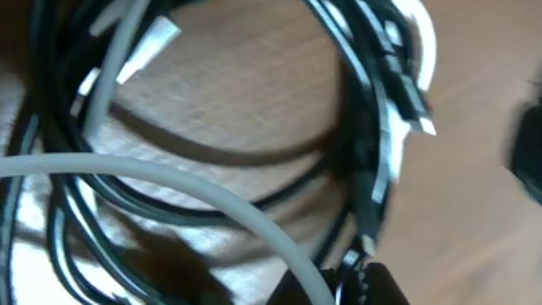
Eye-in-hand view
the spot at (208,88) behind the spot at (523,137) (depth) ... 45 mm
the spot at (276,270) behind the spot at (171,104) (depth) ... 40 mm
camera depth of the spot at (68,218) ... 131 mm
camera-to-spot at (4,294) distance ... 133 mm
distance the spot at (234,143) to the spot at (276,270) ... 50 mm
the spot at (234,143) z distance from camera ... 150 mm
